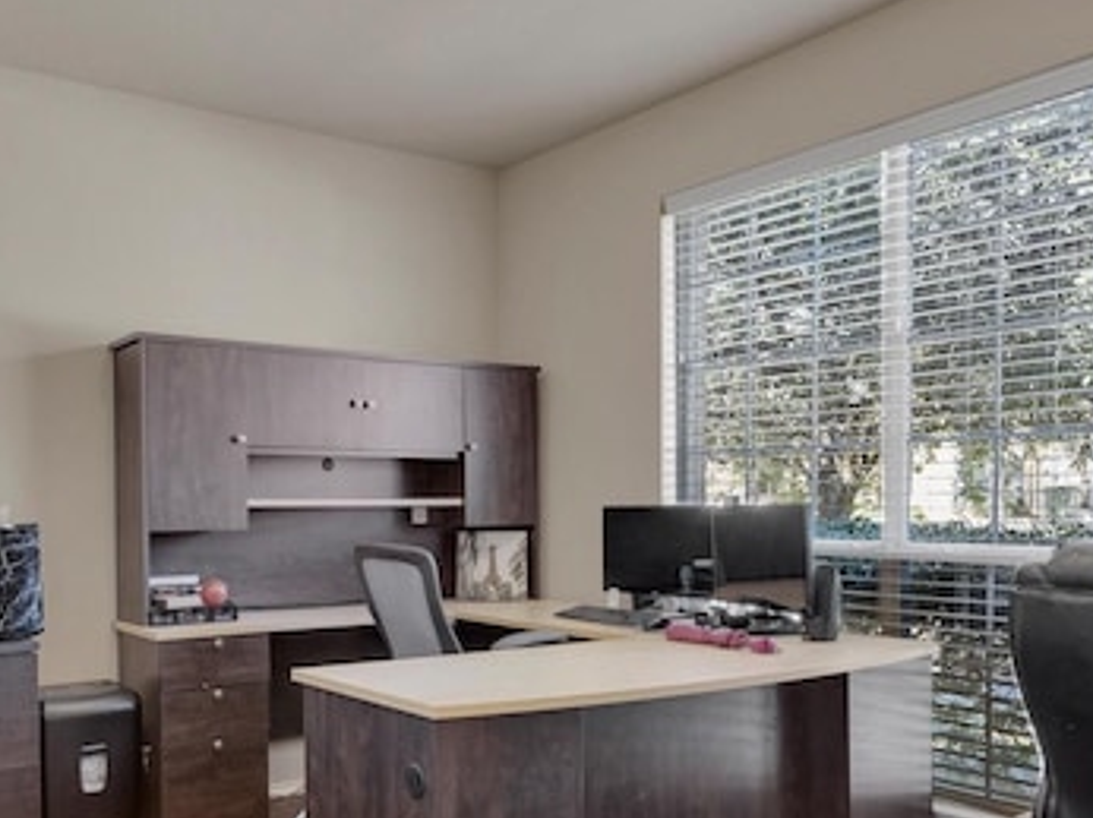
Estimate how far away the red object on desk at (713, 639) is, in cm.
314.6
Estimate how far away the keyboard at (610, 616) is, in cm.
383.8
